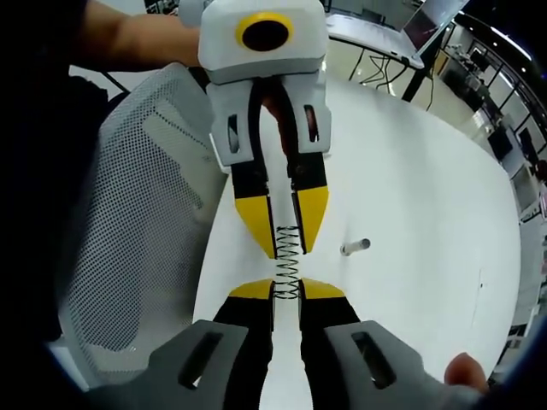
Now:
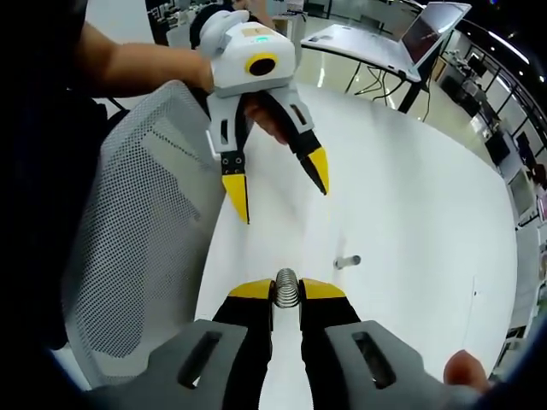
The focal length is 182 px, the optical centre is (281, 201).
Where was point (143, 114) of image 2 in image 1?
[143, 94]
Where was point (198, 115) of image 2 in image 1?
[201, 98]
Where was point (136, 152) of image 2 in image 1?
[135, 133]
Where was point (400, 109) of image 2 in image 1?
[404, 98]
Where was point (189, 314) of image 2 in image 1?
[188, 305]
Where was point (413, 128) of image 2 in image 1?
[417, 119]
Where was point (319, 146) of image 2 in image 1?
moved
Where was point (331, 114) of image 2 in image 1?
[336, 101]
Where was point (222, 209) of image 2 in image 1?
[223, 194]
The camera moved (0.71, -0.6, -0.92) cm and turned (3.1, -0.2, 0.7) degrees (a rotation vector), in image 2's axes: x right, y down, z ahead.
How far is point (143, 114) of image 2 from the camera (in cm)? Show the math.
In image 1: (143, 94)
Lens distortion: too large to triangulate
Depth by eye ~ 14.4 cm
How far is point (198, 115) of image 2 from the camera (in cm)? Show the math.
In image 1: (201, 98)
Lens distortion: too large to triangulate
Depth by eye ~ 21.6 cm
